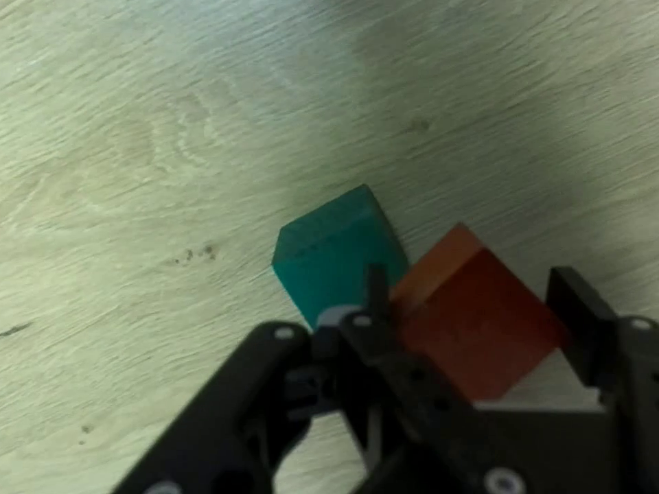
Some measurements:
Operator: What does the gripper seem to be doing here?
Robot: gripping a red block
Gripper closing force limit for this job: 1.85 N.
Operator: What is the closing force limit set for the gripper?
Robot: 1.85 N
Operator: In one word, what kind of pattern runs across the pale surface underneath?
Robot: woodgrain
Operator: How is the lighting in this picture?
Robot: dim and uneven
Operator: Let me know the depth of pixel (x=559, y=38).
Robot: Its depth is about 23.3 centimetres.
